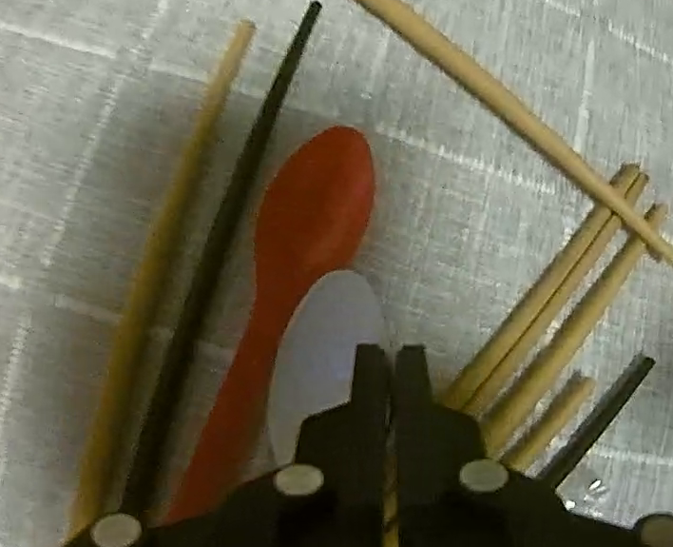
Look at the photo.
Prompt: Pick the nearer of pixel (x=509, y=498) and pixel (x=313, y=337). Answer in a sentence.
Response: Of pixel (x=509, y=498) and pixel (x=313, y=337), the lower depth value goes to pixel (x=509, y=498).

Prompt: Is the gap between the camera and pixel (x=436, y=359) smaller than 3 inches?
Response: No.

Prompt: What distance is there between pixel (x=313, y=337) and pixel (x=39, y=444) in inches? Answer in a sentence.
Response: Taking depth into account, pixel (x=313, y=337) and pixel (x=39, y=444) are 3.1 inches apart.

Prompt: Checking: how far is pixel (x=39, y=444) from my camera right now in inches? Answer in a sentence.
Response: From where the picture was taken, pixel (x=39, y=444) is about 5.3 inches away.

Prompt: How far off is pixel (x=345, y=482) from whoever took this picture in inches? Answer in a sentence.
Response: Looking through the camera, pixel (x=345, y=482) is about 3.4 inches away.

Prompt: At what distance from the camera does pixel (x=631, y=515) appear in inches? Answer in a sentence.
Response: The depth of pixel (x=631, y=515) is 5.9 inches.

